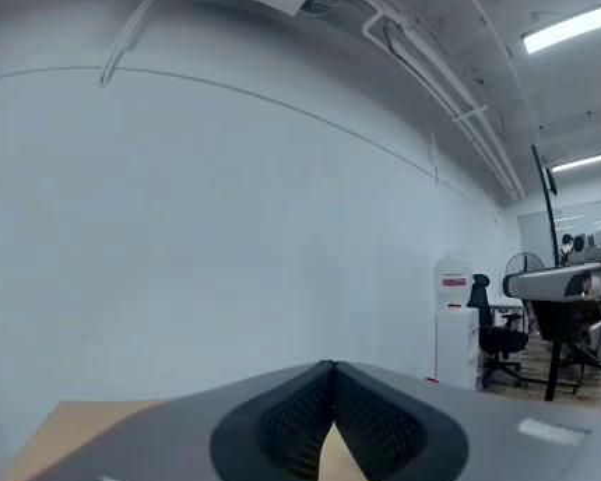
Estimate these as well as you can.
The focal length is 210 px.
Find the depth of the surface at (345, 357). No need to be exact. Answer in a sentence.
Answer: The camera is separated from the surface at (345, 357) by 96 cm.
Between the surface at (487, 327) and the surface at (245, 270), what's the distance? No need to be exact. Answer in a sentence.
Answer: Measured in 3D, the distance from the surface at (487, 327) to the surface at (245, 270) is 214 cm.
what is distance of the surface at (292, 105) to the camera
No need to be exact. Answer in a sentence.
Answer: The depth at the surface at (292, 105) is 111 cm.
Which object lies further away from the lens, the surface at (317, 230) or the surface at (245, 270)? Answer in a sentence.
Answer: Between the surface at (317, 230) and the surface at (245, 270), the more distant from the lens is the surface at (317, 230).
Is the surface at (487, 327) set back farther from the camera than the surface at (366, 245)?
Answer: Yes.
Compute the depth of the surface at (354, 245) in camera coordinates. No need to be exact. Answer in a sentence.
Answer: Along the camera's viewing axis, the surface at (354, 245) is 113 cm out.
